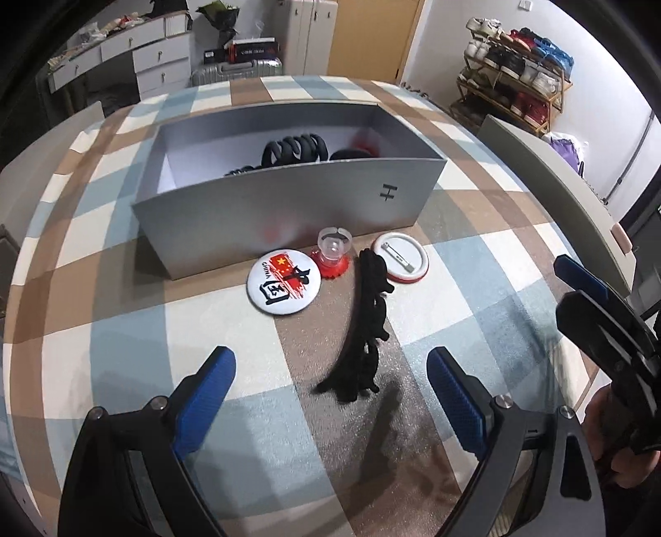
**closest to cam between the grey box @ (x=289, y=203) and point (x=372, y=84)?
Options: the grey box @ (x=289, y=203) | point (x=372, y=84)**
the grey box @ (x=289, y=203)

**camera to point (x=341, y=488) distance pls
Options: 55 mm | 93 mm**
93 mm

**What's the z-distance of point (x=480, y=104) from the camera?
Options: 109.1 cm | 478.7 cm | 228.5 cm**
109.1 cm

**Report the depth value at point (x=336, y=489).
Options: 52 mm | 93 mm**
93 mm

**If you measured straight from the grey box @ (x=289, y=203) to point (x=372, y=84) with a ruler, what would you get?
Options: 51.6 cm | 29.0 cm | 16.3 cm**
51.6 cm

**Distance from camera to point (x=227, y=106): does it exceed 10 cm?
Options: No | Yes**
Yes

